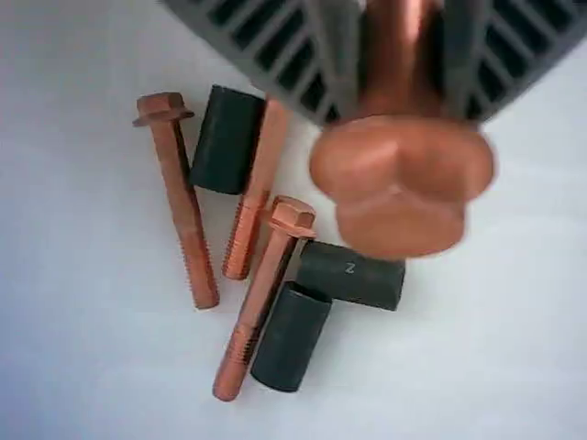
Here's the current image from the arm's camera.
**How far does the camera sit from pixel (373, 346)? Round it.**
About 30 cm from the camera.

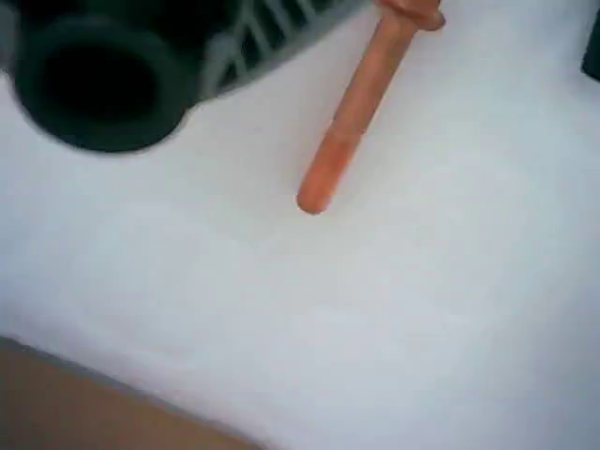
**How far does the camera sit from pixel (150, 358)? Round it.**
About 25 cm from the camera.

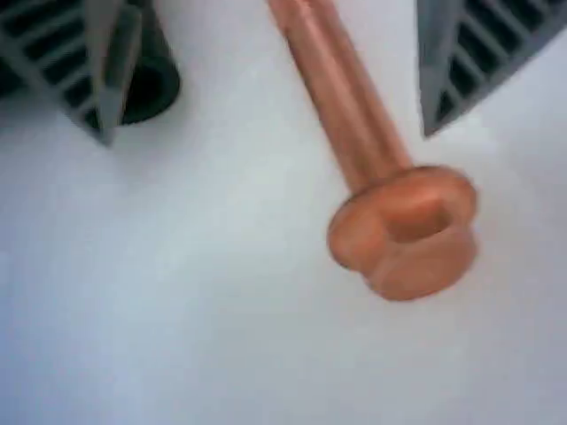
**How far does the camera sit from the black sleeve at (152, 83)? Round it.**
About 11 cm from the camera.

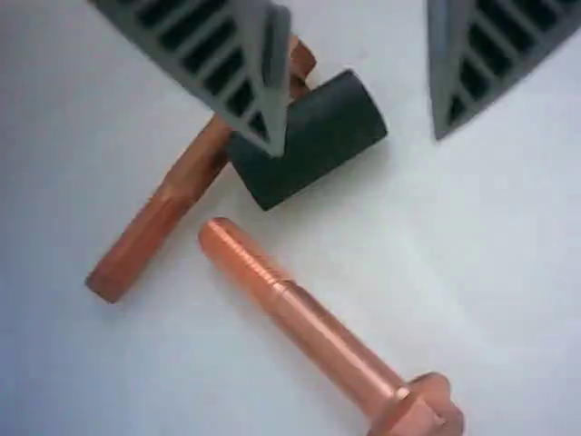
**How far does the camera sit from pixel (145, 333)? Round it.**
About 23 cm from the camera.

